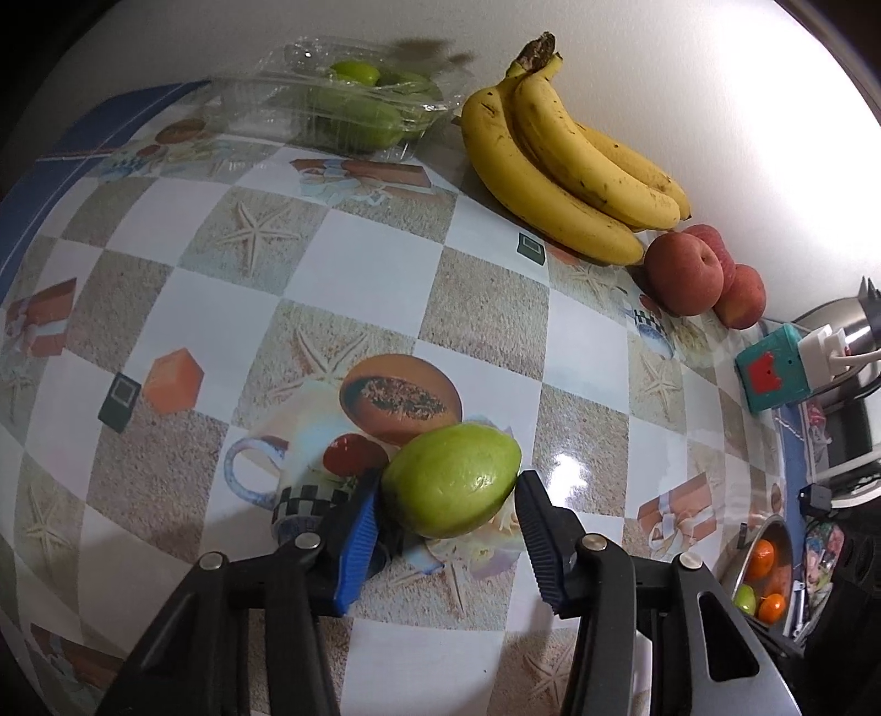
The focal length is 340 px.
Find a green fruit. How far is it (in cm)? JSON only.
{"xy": [451, 478], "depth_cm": 10.3}
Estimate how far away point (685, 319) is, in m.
0.260
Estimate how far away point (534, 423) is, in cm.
16.3
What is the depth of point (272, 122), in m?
0.178
